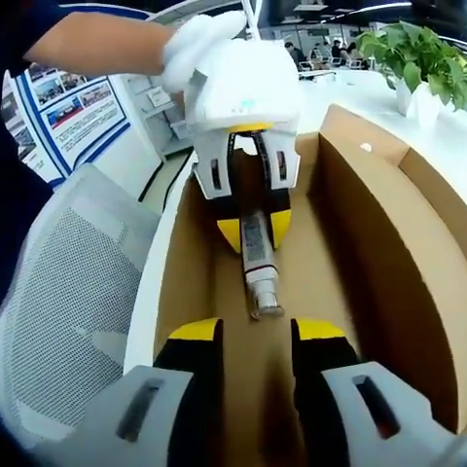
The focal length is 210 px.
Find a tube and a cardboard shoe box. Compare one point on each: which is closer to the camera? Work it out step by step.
Tube: at (258, 253), depth ≈ 19.0 cm
Cardboard shoe box: at (385, 257), depth ≈ 12.6 cm
Depths: 12.6 < 19.0
Closer: cardboard shoe box
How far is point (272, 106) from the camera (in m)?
0.089
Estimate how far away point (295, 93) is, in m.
0.089
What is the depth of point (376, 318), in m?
0.141
